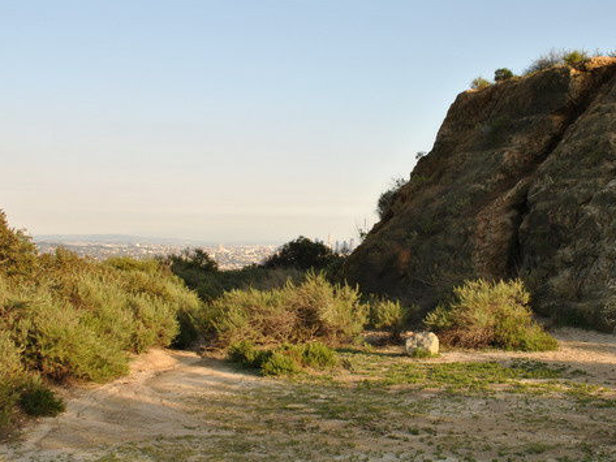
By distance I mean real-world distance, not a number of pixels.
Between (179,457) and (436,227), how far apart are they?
1479 centimetres

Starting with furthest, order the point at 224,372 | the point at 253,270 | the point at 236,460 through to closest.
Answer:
the point at 253,270 > the point at 224,372 > the point at 236,460

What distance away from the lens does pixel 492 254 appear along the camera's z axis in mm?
17682

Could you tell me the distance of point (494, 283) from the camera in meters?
16.3

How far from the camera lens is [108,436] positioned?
268 inches

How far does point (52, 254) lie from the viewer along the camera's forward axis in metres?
15.0

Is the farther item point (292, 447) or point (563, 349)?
point (563, 349)

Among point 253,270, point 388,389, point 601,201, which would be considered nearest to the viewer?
point 388,389

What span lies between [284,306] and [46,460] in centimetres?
673

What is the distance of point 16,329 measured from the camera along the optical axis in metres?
8.67

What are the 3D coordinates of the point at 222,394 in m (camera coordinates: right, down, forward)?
(-1.10, 2.14, 8.92)

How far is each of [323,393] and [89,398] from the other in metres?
2.82

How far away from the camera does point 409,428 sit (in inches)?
261

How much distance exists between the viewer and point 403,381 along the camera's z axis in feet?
30.7

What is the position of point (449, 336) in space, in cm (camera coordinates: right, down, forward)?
(274, 203, 1267)

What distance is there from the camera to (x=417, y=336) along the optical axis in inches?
484

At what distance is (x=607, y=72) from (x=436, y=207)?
7287mm

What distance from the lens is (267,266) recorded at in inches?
1233

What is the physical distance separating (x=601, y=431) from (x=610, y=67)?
59.4 ft

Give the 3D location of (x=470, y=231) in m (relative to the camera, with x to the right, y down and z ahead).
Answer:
(4.57, 0.00, 18.44)

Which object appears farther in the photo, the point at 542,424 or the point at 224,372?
the point at 224,372

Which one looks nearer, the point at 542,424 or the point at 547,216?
the point at 542,424

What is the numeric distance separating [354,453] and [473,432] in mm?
1313
